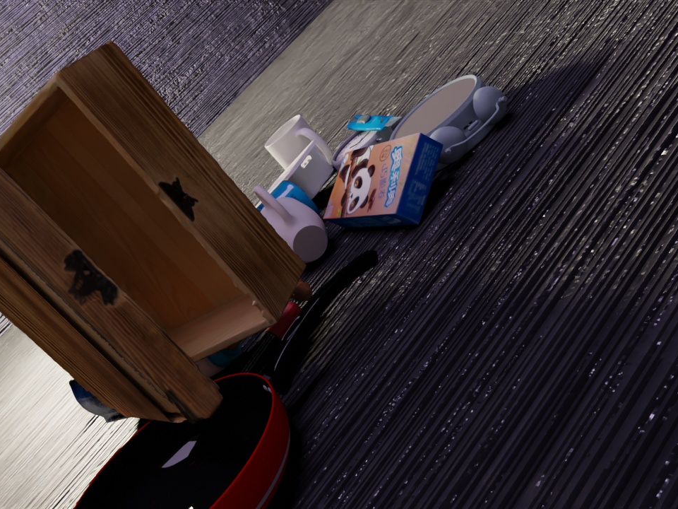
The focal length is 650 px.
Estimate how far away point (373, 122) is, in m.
0.866
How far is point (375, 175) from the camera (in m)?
0.687
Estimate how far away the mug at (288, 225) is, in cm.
76.6
